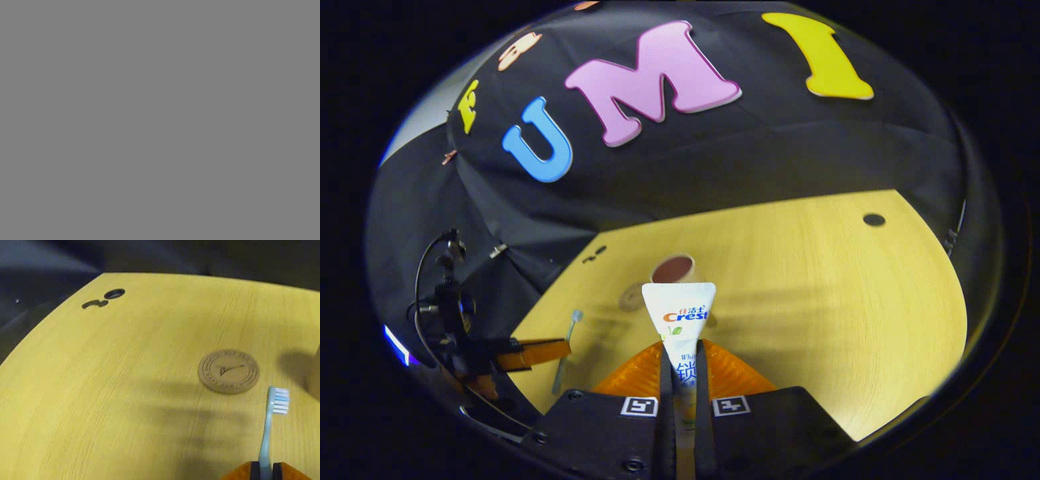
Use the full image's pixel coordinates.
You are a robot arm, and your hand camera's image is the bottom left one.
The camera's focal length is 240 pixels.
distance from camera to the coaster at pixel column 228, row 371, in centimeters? 33.9
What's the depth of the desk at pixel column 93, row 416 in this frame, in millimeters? 320
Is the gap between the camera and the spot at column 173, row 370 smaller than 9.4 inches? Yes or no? no
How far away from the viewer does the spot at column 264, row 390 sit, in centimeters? 30.3
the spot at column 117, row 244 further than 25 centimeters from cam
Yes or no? yes
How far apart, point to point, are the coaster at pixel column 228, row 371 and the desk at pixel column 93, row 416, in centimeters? 21.4
